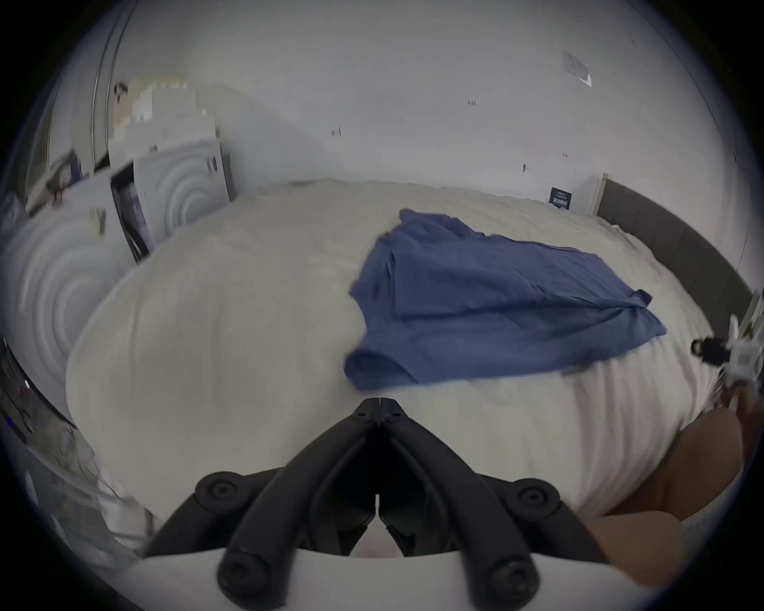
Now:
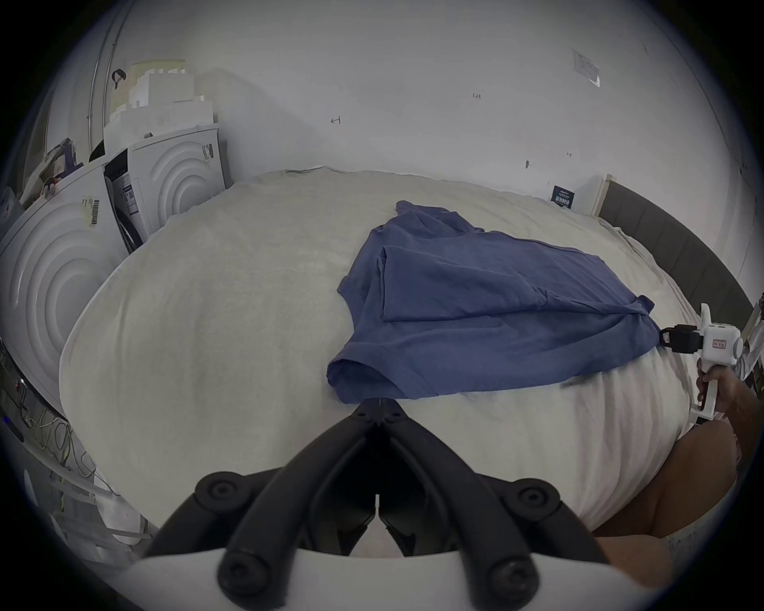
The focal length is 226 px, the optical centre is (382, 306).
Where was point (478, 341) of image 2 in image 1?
[481, 333]
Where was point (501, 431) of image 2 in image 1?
[507, 415]
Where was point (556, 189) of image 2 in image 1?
[554, 190]
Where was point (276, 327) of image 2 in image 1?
[292, 326]
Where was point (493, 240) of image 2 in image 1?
[493, 243]
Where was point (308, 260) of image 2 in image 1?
[318, 266]
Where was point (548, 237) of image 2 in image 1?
[546, 238]
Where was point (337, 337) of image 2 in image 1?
[351, 334]
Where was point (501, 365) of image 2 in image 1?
[503, 355]
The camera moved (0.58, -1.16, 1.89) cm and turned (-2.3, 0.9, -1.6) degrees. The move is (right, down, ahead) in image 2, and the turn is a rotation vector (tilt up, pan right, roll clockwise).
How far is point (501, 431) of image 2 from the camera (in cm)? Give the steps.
In image 1: (507, 415)
Lens distortion: too large to triangulate
Depth by eye ~ 15.4 cm
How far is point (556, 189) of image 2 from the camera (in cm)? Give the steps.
In image 1: (554, 190)
Lens distortion: too large to triangulate
Depth by eye ~ 91.2 cm
